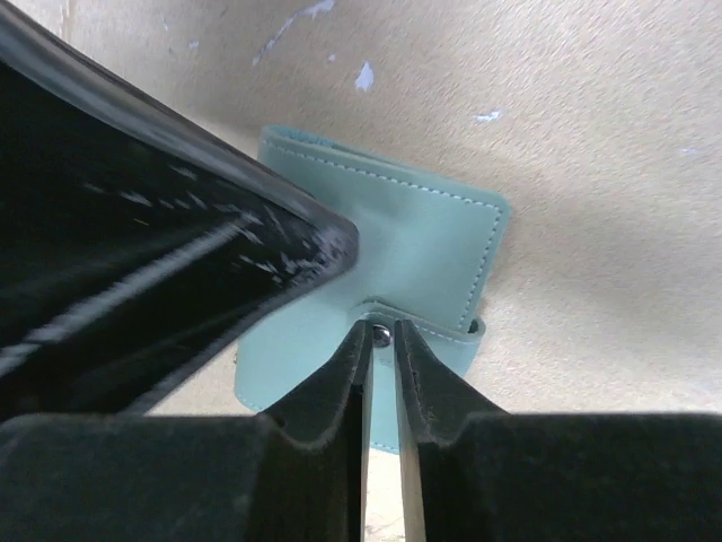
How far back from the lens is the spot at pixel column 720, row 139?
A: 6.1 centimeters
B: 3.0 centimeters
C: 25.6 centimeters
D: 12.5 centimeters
D
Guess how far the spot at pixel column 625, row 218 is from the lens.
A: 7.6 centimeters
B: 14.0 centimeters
B
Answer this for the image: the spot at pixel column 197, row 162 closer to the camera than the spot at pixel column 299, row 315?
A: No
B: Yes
B
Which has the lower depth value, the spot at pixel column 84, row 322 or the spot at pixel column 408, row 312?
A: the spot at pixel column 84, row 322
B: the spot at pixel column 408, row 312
A
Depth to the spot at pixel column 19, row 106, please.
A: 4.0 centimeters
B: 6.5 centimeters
B
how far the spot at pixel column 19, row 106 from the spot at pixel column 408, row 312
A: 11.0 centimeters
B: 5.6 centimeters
A
